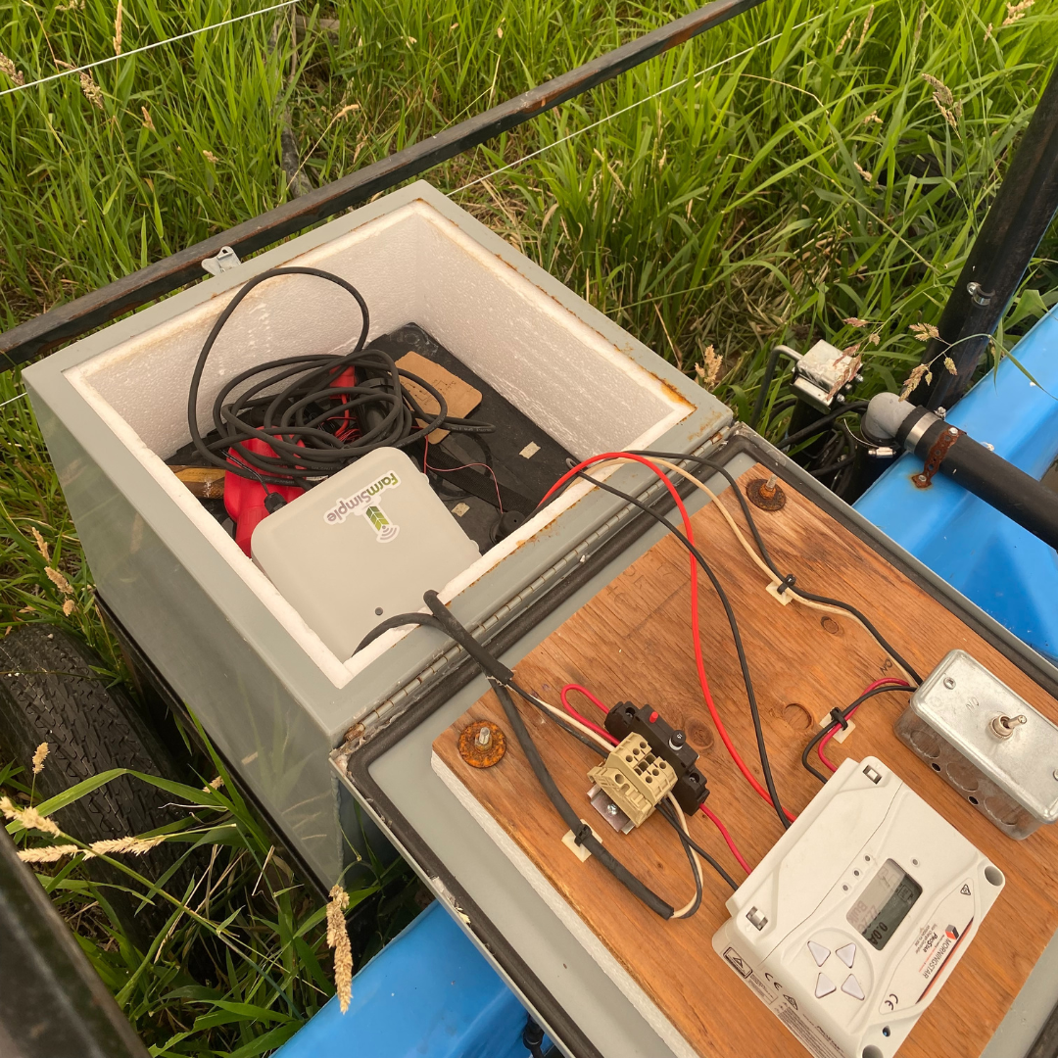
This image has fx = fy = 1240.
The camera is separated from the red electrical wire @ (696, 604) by 86.7 cm.
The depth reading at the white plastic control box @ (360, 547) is 96.1 cm.
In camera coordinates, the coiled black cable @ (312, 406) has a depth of 114.3 cm.
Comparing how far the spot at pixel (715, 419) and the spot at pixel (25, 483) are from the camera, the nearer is the spot at pixel (715, 419).
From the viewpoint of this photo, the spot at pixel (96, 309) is 95.4 cm away.
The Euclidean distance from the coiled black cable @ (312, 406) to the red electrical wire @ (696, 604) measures 45.0 cm.
